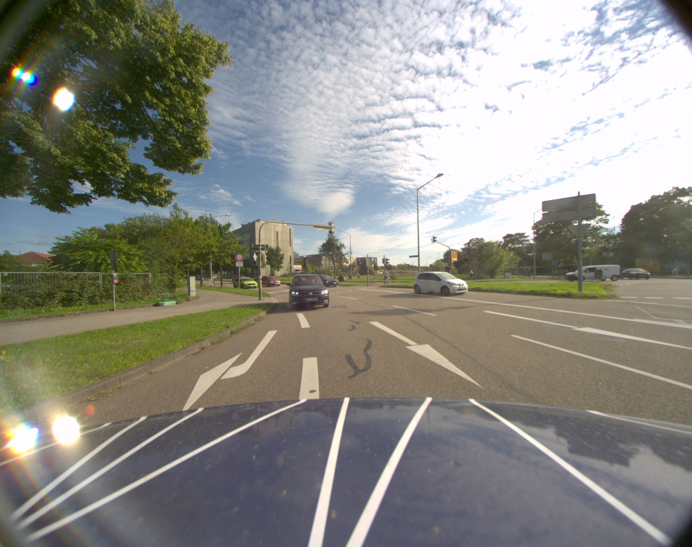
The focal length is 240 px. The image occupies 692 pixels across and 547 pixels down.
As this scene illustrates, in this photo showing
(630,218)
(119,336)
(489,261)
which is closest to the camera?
(119,336)

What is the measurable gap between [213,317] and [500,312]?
11049 mm

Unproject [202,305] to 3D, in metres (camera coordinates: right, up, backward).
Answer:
(-8.30, -1.70, -13.92)

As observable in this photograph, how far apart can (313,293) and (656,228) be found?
2583 inches

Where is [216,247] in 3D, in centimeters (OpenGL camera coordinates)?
(-1571, 343, -2927)

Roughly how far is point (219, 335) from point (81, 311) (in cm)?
1012

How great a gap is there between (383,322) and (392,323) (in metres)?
0.35

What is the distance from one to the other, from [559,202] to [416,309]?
30.9 feet

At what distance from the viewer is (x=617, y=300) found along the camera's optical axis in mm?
11024

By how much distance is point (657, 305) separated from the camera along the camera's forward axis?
921 centimetres

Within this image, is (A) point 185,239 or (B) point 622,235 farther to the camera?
(B) point 622,235

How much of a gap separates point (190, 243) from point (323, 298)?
19.0 metres

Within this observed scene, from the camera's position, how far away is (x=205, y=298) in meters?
18.2

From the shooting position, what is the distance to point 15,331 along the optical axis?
7599 mm

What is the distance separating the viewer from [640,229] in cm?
4706

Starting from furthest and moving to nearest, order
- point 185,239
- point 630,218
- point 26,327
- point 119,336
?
point 630,218 > point 185,239 > point 26,327 > point 119,336

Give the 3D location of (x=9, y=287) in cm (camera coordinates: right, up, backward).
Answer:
(-5600, -181, -4031)

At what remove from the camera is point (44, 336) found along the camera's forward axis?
22.8 ft

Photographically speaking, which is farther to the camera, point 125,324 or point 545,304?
point 545,304

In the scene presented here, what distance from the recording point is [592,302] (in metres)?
10.7

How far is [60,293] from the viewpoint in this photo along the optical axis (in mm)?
12562

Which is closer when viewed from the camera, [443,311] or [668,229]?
[443,311]

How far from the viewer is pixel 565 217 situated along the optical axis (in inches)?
480
